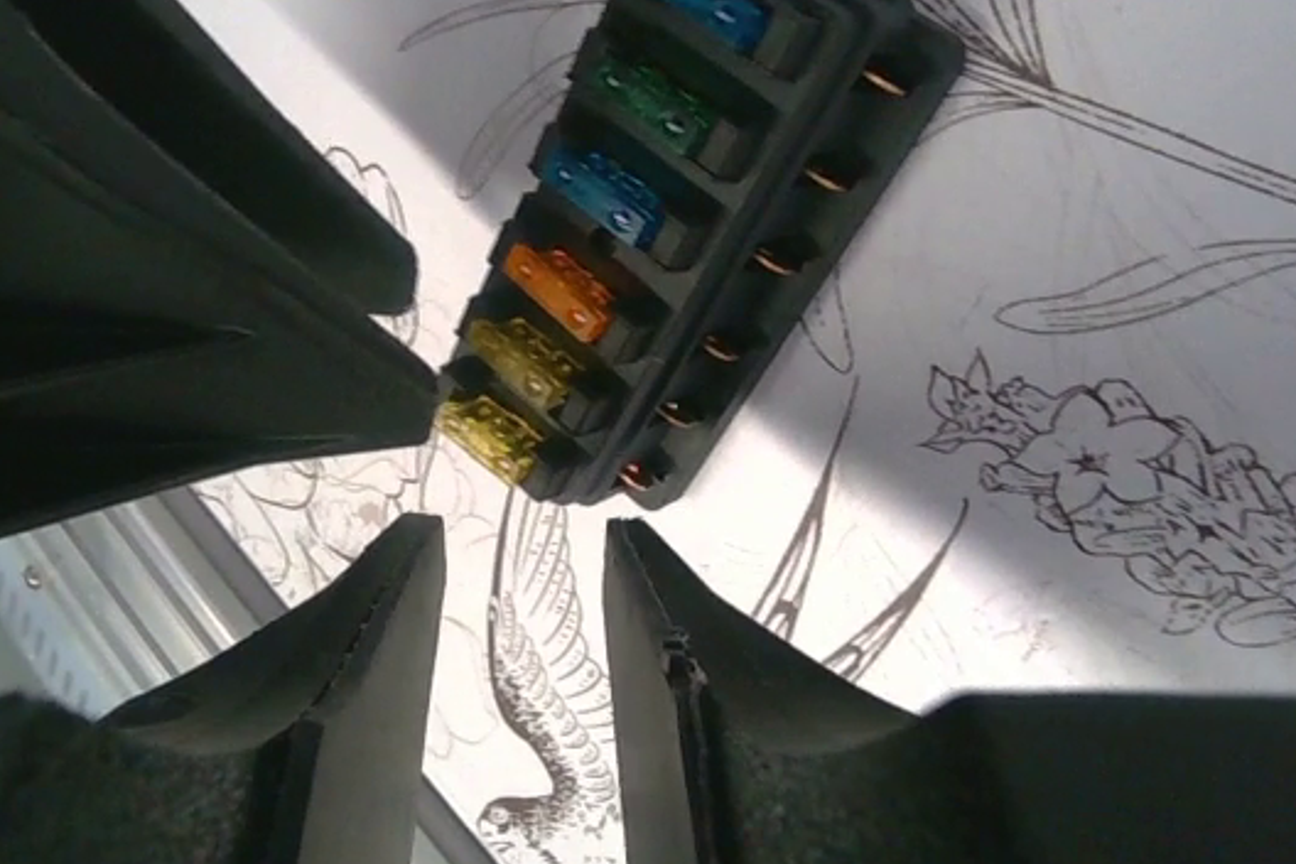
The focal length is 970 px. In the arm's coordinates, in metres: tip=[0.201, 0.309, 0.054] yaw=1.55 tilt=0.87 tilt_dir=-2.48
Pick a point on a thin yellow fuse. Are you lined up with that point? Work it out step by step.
Thin yellow fuse: pixel (482, 425)
Going straight down, the gripper lands at: (575, 501)
Error right in the picture: about -0.015 m
Error up in the picture: about 0.013 m
Picture right, in the arm's axes = (cos(yaw), sin(yaw)) = (cos(1.55), sin(1.55)) = (0.021, 1.000)
Picture up, in the arm's axes = (-sin(yaw), cos(yaw)) = (-1.000, 0.021)
Move = error right * picture right + error up * picture up = -0.015 * (0.021, 1.000) + 0.013 * (-1.000, 0.021) = (-0.013, -0.015) m
New position = tip + move = (0.201, 0.309) + (-0.013, -0.015) = (0.188, 0.294) m
Length of the move = sqrt((-0.013)^2 + (-0.015)^2) = 0.01985 m
Lined up (within 0.02 m)? 0.01985 < 0.02, so yes
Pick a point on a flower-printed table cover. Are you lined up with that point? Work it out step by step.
Flower-printed table cover: pixel (1022, 462)
Going straight down, the gripper lands at: (575, 501)
Error right in the picture: about 0.064 m
Error up in the picture: about 0.011 m
Picture right, in the arm's axes = (cos(yaw), sin(yaw)) = (cos(1.55), sin(1.55)) = (0.021, 1.000)
Picture up, in the arm's axes = (-sin(yaw), cos(yaw)) = (-1.000, 0.021)
Move = error right * picture right + error up * picture up = 0.064 * (0.021, 1.000) + 0.011 * (-1.000, 0.021) = (-0.010, 0.064) m
New position = tip + move = (0.201, 0.309) + (-0.010, 0.064) = (0.191, 0.373) m
Length of the move = sqrt((-0.010)^2 + 0.064^2) = 0.065 m
Lined up (within 0.02 m)? 0.065 >= 0.02, so no
